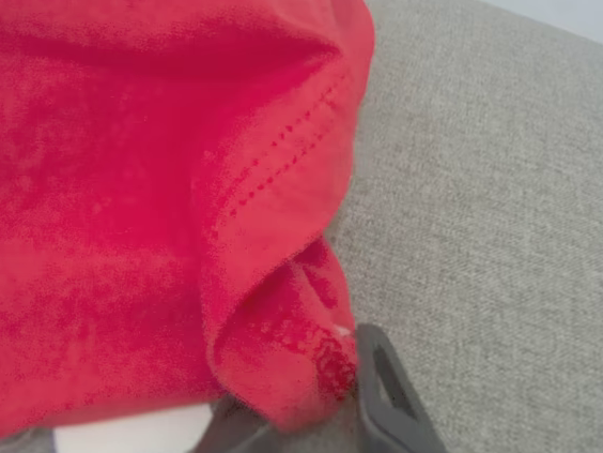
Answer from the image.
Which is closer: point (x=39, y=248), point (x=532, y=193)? Point (x=39, y=248).
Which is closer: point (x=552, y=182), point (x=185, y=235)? Point (x=185, y=235).
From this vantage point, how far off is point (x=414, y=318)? 11.1 cm.
